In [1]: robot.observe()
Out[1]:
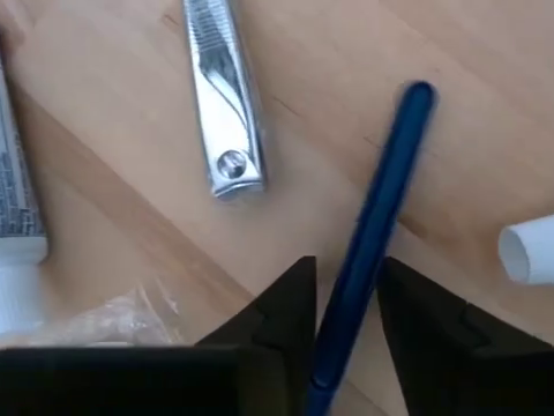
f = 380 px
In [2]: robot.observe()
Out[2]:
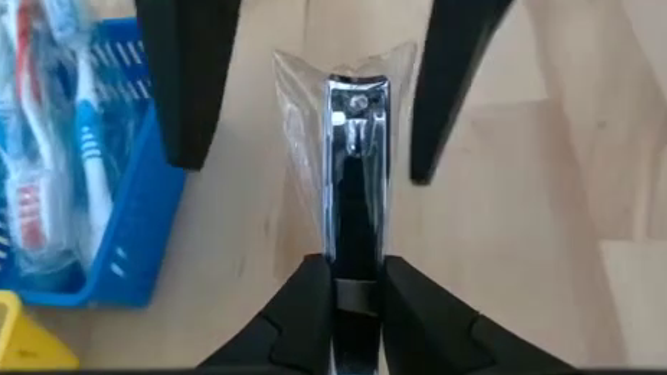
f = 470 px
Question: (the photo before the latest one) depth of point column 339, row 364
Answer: It's about 0.097 meters away.

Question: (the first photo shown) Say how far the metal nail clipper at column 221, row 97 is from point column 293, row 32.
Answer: Roughly 0.030 meters in a straight line.

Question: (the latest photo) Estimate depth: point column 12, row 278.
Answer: Around 0.235 meters.

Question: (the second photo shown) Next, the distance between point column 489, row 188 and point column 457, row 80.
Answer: It's about 0.141 meters.

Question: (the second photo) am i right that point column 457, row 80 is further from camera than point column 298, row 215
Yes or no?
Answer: No.

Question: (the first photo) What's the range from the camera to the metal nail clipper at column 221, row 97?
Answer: That's 0.106 meters.

